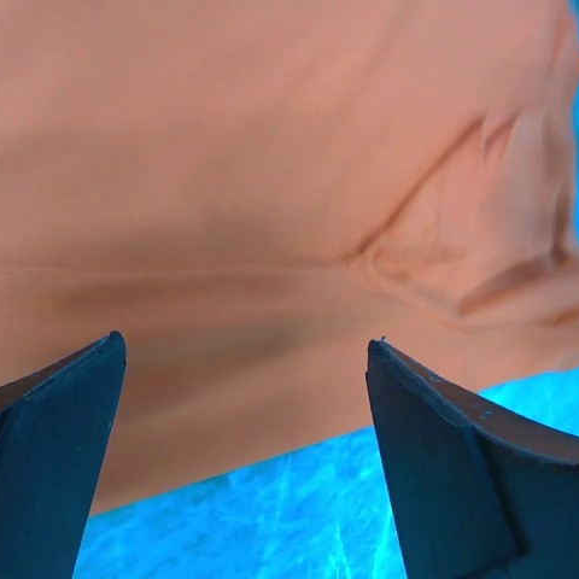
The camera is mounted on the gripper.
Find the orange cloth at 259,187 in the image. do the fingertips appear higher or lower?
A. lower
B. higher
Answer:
A. lower
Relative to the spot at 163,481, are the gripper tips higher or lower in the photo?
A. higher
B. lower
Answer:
A. higher
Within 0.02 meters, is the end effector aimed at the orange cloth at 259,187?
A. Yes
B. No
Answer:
A. Yes
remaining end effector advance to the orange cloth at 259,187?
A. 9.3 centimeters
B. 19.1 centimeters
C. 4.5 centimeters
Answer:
A. 9.3 centimeters
